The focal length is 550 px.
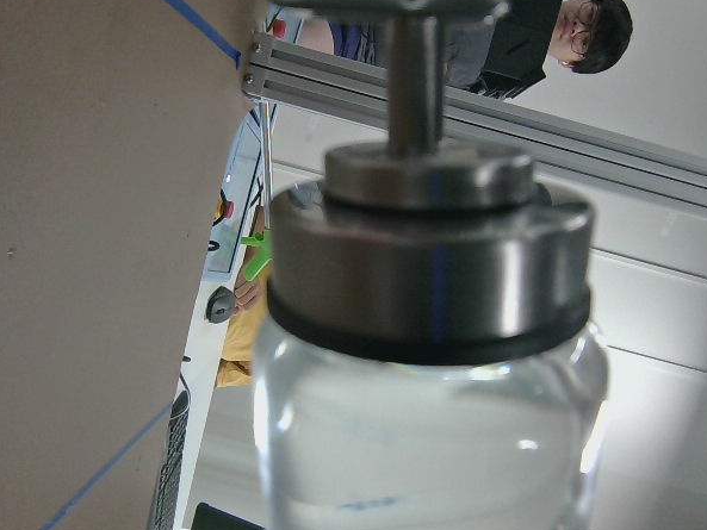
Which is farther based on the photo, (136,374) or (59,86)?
(136,374)

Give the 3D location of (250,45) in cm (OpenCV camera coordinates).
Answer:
(-10.7, -23.0, 57.9)

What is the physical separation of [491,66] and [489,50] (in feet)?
0.108

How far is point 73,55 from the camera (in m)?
0.297

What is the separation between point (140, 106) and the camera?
0.388 m

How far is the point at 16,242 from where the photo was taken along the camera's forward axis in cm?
29.1

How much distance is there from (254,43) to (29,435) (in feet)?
1.388

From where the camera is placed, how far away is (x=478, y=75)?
121.1 cm

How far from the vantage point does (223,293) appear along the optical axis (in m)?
1.174

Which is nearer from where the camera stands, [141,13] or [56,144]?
[56,144]

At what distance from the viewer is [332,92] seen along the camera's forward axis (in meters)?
0.584

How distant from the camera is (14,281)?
299mm

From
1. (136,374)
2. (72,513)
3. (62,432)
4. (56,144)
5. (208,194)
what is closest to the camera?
(56,144)

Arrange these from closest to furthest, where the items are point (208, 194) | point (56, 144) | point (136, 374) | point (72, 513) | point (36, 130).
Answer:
point (36, 130), point (56, 144), point (72, 513), point (136, 374), point (208, 194)

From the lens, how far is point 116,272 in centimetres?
42.2

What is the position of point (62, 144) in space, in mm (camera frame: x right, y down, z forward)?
(-162, -67, 309)

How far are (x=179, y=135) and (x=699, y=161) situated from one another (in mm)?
533

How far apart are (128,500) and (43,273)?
1.247 ft

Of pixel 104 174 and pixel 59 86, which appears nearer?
pixel 59 86

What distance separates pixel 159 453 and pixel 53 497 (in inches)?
10.69

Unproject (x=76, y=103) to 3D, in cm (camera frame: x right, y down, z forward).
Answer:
(-15.5, -9.1, 31.2)

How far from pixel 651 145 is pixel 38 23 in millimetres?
568

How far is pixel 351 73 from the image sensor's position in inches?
22.83
